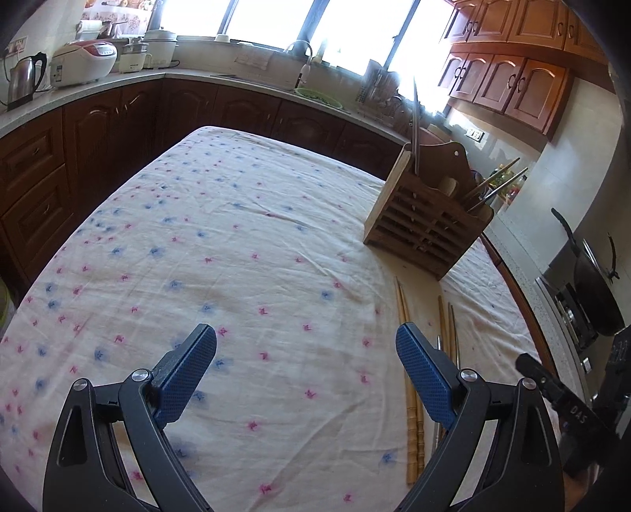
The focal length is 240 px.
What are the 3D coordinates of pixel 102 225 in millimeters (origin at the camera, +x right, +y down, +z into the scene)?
(-209, -35, 188)

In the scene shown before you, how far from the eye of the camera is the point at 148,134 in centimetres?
105.0

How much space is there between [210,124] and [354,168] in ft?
3.316

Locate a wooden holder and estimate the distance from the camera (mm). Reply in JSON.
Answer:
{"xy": [428, 219], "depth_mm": 283}

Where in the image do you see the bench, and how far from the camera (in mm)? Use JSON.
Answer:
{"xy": [237, 244], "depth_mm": 239}

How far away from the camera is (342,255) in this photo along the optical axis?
0.289 m

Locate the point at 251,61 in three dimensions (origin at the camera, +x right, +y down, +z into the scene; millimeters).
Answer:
(-364, -1375, 1256)

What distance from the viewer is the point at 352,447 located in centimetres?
13.3

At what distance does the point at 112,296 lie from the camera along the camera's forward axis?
0.148 metres

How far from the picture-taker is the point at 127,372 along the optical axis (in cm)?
11.7

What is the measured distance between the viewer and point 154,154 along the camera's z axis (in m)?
1.214

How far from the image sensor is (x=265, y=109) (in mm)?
1082

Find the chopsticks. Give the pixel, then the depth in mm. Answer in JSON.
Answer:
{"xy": [411, 420], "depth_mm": 159}

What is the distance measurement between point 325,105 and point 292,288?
117.2 centimetres

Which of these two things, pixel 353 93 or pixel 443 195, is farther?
pixel 353 93

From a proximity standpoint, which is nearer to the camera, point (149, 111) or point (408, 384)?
point (408, 384)

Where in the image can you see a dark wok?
(596,292)

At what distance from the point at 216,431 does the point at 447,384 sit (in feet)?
0.432

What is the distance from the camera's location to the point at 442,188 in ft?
0.919

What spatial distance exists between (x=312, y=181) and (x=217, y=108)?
1.045 m
